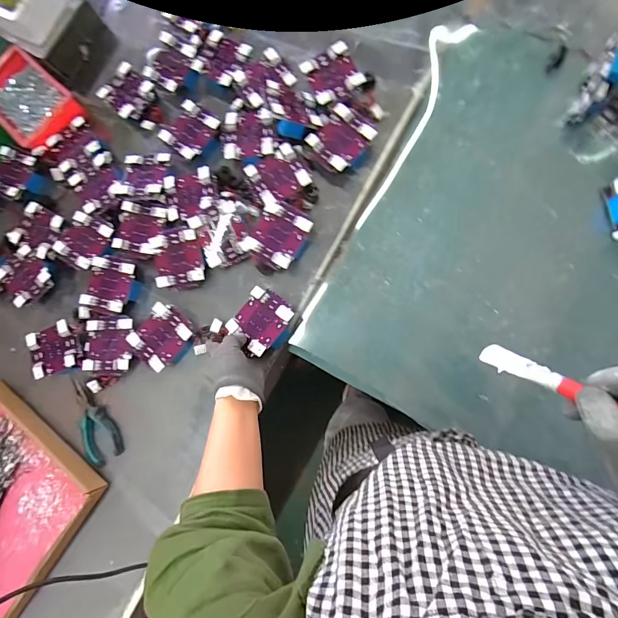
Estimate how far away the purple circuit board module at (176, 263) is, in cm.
61.8
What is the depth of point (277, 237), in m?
0.583
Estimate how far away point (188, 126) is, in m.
0.638
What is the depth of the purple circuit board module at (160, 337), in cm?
61.4
